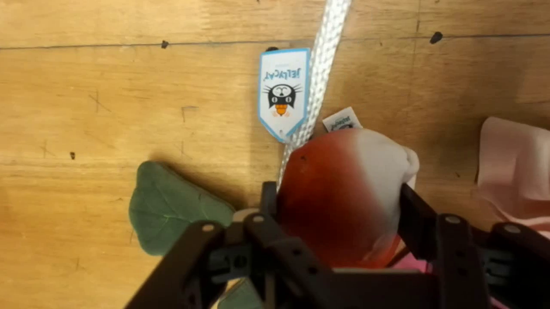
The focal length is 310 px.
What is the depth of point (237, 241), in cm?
11.5
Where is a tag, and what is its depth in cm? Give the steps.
Position in the image: (283, 80)
Opposite edges: (281, 141), (284, 50)
Size in the image = sqrt((284 - 281)**2 + (141 - 50)**2) = 91 px
True size ~ 5.3 cm
Distance from the camera = focal length * true size / size in the image = 310 * 5.3 / 91 = 18.1 cm
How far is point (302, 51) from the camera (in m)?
0.17
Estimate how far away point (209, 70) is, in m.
0.20
